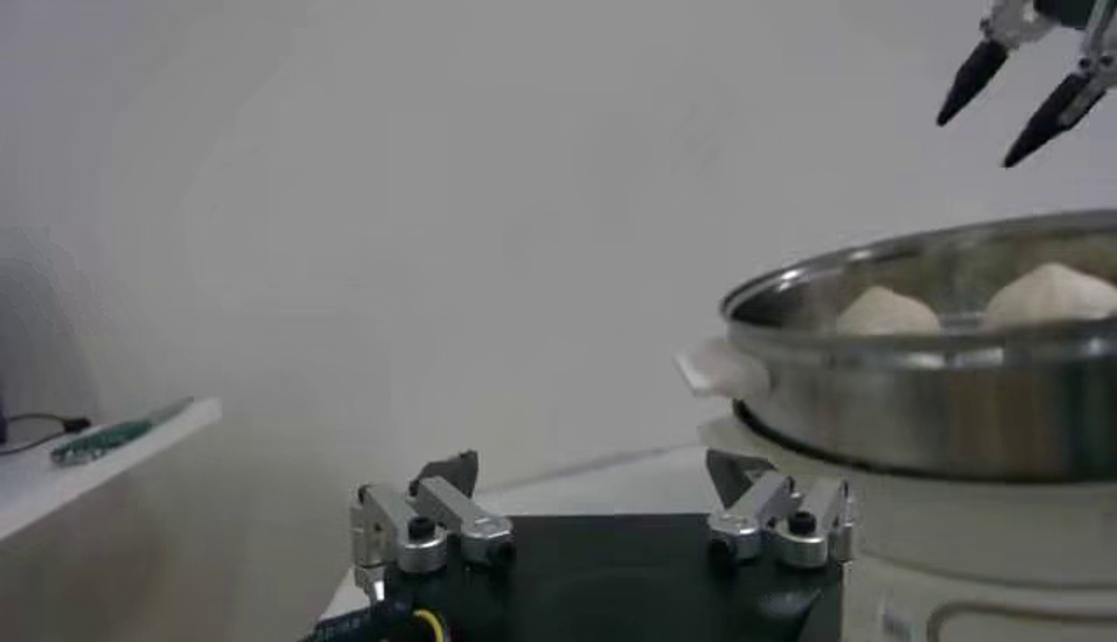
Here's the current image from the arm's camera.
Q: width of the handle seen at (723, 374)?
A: That'd be about 5.6 cm.
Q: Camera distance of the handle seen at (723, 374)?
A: 35.3 cm from the camera.
